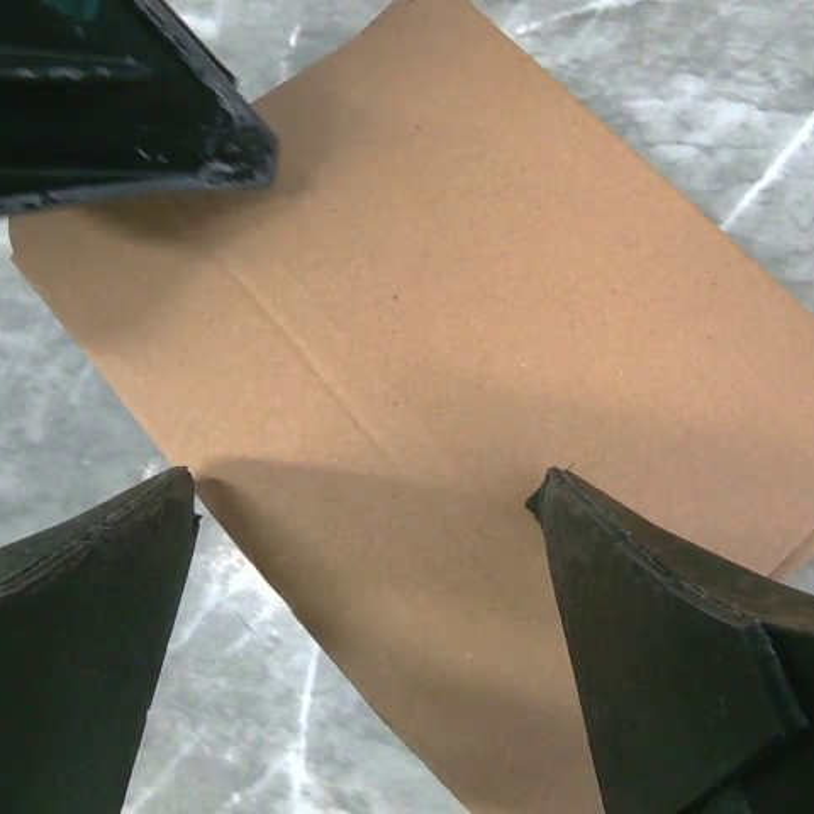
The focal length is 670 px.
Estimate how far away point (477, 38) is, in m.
0.184
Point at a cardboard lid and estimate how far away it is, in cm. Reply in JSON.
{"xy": [467, 301], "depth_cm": 16.4}
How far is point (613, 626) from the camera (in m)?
0.102
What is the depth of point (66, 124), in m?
0.127
